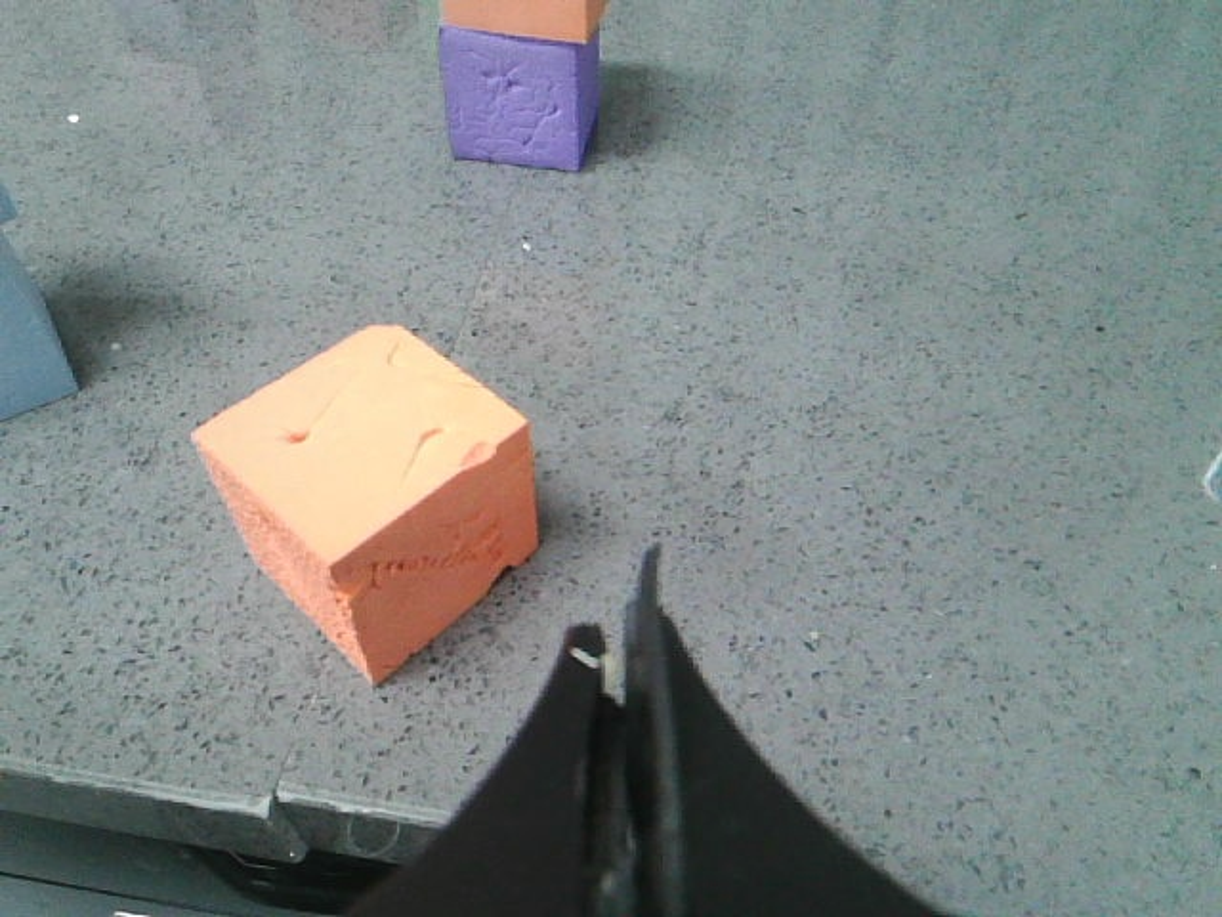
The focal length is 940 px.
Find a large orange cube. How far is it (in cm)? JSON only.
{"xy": [375, 472], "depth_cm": 23.3}
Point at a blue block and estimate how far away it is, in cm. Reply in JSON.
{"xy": [35, 373], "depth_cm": 31.9}
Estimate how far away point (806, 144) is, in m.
0.442
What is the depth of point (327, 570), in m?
0.216
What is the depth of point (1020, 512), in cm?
30.1
